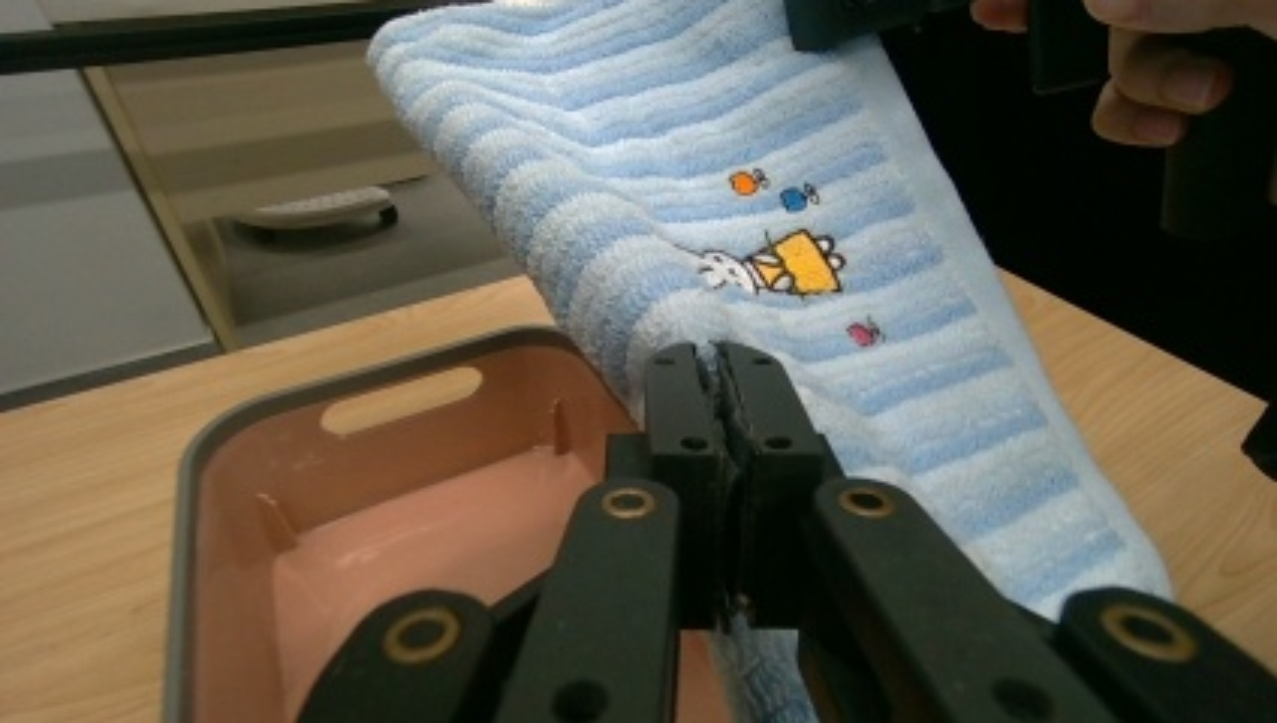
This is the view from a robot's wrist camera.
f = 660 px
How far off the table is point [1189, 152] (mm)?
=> Approx. 225 millimetres.
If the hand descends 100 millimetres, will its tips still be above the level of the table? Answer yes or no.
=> Yes.
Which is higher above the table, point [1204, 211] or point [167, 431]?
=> Point [1204, 211].
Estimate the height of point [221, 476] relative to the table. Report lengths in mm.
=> Approx. 68 millimetres.
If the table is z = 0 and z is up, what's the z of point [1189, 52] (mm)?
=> Approx. 254 millimetres.
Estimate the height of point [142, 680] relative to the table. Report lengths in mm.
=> Approx. 0 millimetres.
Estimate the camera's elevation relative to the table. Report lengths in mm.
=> Approx. 296 millimetres.
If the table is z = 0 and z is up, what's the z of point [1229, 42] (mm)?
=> Approx. 257 millimetres.
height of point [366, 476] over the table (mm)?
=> Approx. 25 millimetres.
